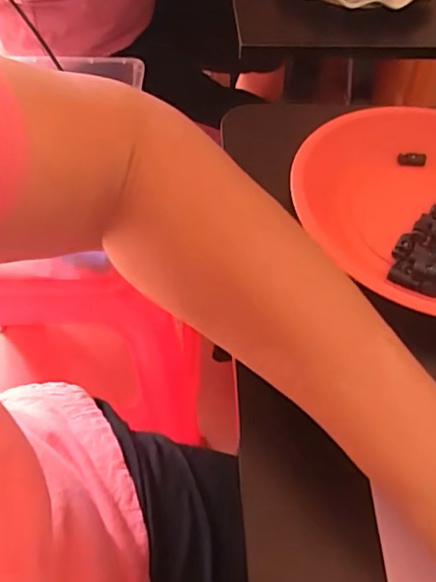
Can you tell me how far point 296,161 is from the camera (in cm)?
39.3

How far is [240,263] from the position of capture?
0.832 ft

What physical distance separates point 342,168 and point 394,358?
0.674 ft

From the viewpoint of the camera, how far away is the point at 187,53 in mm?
935

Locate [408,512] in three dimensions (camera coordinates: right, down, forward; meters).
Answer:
(0.076, 0.086, 0.231)

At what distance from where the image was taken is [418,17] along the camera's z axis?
0.545 meters

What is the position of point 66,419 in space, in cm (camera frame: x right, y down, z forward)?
(-11.2, 9.3, 44.3)

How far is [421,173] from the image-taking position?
0.420 metres

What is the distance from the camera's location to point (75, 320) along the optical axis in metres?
0.736

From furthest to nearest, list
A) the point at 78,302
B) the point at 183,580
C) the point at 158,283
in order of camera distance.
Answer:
the point at 78,302 → the point at 183,580 → the point at 158,283

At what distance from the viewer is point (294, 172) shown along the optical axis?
1.294 feet

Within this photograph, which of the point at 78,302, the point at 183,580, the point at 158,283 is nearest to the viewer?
the point at 158,283

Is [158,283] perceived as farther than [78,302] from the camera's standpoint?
No

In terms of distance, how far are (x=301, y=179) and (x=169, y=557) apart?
0.260 m

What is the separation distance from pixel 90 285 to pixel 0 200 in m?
0.473

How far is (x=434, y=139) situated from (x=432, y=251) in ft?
0.370

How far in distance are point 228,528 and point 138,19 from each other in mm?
797

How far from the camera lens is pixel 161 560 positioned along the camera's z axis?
14.73 inches

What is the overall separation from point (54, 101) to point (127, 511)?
26.8cm

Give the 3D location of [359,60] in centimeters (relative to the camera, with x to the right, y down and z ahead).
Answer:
(14.4, -23.6, 54.4)

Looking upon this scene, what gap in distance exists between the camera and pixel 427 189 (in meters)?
0.418
